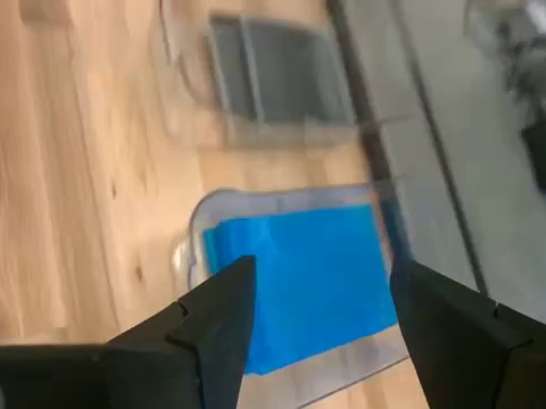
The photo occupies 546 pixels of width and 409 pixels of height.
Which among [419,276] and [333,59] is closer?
[419,276]

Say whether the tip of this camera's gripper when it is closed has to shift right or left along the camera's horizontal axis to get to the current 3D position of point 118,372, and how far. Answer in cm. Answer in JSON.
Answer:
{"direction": "left", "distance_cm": 3.1}

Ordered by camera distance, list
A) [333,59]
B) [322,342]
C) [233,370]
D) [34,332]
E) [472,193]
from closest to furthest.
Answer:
[233,370]
[34,332]
[322,342]
[333,59]
[472,193]

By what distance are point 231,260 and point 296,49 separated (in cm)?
26.9

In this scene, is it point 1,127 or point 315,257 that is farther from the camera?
point 315,257

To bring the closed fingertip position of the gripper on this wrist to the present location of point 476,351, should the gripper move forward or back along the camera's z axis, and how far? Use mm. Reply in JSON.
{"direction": "back", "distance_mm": 44}

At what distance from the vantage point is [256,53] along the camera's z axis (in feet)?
1.359

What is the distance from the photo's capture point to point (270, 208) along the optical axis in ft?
1.316

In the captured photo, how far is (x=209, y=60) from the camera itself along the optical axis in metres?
0.412

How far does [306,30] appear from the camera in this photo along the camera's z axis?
469 millimetres

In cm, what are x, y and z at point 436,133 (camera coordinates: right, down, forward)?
(88.5, -38.5, 197.2)

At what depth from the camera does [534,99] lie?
2.462 metres

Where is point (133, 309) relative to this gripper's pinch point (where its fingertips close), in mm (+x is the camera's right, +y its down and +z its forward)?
(-132, 69, 208)

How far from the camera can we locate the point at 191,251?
35.1cm

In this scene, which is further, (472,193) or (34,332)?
(472,193)

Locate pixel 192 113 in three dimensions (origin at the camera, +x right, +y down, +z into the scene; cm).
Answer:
(-8.2, -9.4, 38.6)

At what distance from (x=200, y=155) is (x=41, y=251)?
161 millimetres

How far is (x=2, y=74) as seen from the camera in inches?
12.43

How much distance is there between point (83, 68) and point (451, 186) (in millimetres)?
1927

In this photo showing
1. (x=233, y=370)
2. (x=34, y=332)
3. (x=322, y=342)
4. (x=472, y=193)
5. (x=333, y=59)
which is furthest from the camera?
(x=472, y=193)

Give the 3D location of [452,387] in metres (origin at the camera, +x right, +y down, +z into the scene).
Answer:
(0.036, 0.037, 0.073)

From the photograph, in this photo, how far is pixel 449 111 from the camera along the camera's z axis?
2082 millimetres

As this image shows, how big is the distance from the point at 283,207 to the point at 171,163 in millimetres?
127

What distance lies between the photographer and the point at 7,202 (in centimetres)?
29.5

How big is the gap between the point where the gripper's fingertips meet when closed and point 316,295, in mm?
280

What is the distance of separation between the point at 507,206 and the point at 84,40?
2348mm

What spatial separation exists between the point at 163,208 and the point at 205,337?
300mm
